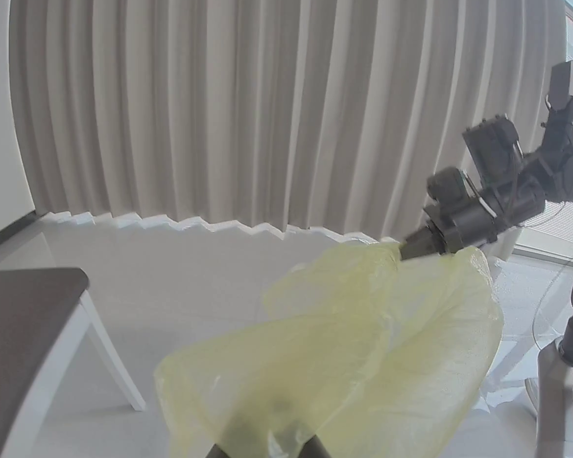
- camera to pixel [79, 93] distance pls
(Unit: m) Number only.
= 1.100
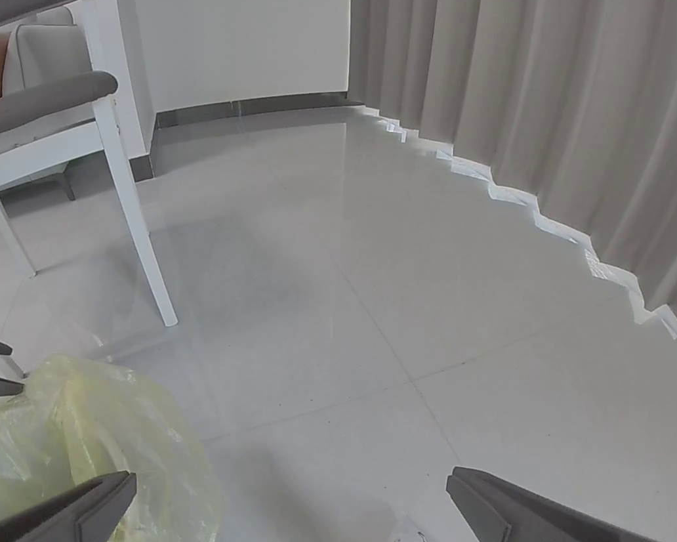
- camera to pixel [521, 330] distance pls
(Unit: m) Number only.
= 0.660
